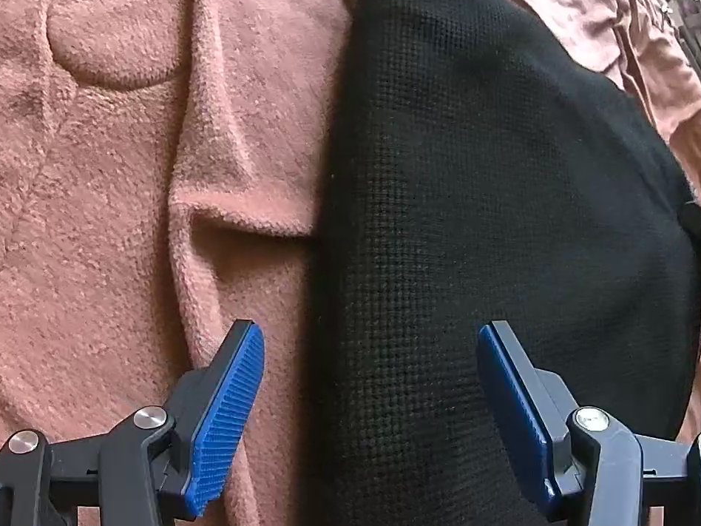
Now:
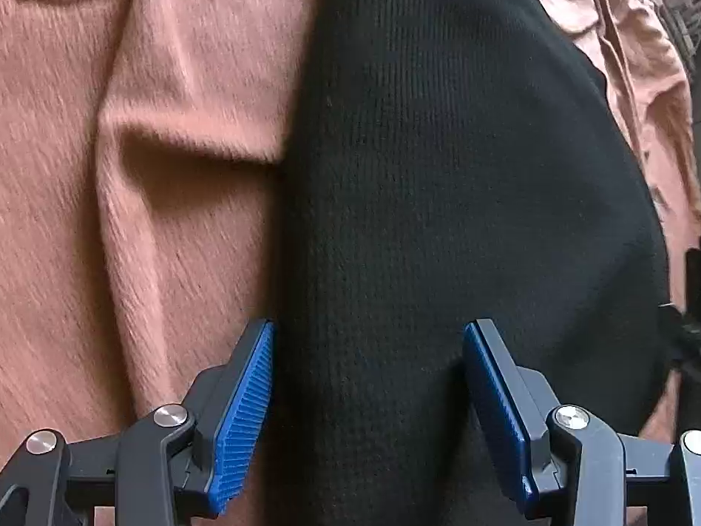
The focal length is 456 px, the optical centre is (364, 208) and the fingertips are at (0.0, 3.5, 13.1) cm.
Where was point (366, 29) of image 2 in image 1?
[384, 85]
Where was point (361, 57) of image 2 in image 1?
[381, 110]
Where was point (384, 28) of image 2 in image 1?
[402, 82]
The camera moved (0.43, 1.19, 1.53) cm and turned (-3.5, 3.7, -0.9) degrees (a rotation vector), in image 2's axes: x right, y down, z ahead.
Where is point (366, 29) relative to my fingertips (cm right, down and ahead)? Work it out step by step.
Same point in image 1: (384, 85)
Lens distortion: too large to triangulate
Depth ≈ 14.0 cm
Right of the camera ≈ 0.1 cm
Down from the camera ≈ -5.8 cm
From the fingertips = (right, down, depth) − fingertips = (0.1, -5.8, 14.0) − (0.0, 3.5, 13.1) = (0.1, -9.3, 0.9) cm
If I closed now, would that point be between the fingertips? no
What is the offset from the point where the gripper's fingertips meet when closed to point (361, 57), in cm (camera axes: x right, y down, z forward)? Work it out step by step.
Same point in image 1: (381, 110)
Lens distortion: too large to triangulate
Depth ≈ 13.6 cm
Right of the camera ≈ -0.1 cm
Down from the camera ≈ -4.7 cm
From the fingertips = (right, down, depth) − fingertips = (-0.1, -4.7, 13.6) − (0.0, 3.5, 13.1) = (-0.1, -8.2, 0.5) cm
If I closed now, would that point be between the fingertips? no
